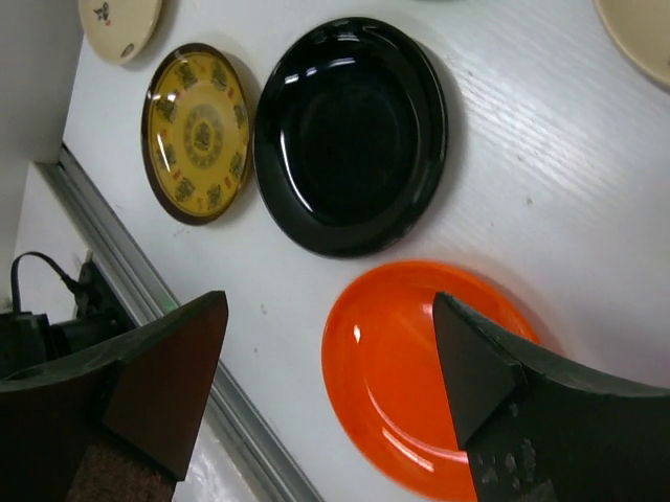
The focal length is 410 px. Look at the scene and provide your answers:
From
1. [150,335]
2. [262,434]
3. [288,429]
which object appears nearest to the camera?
[150,335]

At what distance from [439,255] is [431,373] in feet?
0.247

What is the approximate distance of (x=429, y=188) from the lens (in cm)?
23.5

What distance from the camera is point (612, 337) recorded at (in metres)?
0.203

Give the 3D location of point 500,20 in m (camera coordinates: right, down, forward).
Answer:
(0.083, -0.121, 0.215)

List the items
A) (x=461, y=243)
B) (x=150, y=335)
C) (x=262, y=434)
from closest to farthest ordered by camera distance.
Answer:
(x=150, y=335)
(x=461, y=243)
(x=262, y=434)

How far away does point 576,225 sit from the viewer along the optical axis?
0.207 metres

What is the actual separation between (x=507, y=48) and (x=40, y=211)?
629mm

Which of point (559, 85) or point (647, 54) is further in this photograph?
point (559, 85)

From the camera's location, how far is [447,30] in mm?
232

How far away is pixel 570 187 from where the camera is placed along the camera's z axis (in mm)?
206

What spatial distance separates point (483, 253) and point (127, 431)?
200mm

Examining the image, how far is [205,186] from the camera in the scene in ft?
1.195

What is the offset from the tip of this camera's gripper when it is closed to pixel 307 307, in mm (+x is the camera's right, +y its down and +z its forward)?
(-23, 27, 168)

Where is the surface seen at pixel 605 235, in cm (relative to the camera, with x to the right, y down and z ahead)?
(12.8, -0.6, 20.0)

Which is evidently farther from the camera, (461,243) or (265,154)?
(265,154)

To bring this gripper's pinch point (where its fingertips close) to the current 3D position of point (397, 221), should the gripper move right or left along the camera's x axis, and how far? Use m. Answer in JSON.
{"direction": "right", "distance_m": 0.038}

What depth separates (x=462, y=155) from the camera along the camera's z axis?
0.235 metres

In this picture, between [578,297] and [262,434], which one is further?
[262,434]

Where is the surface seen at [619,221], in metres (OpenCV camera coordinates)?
(0.133, -0.013, 0.196)

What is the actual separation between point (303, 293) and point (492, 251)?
0.148 meters

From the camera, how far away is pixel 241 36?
32.3 cm

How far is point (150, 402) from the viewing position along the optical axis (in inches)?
3.59

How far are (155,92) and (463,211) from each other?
30.0cm

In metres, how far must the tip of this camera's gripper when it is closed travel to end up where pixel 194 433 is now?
0.060

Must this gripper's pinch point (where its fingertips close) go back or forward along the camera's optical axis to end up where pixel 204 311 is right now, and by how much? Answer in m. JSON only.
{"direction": "back", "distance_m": 0.024}

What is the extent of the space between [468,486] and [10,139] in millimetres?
667
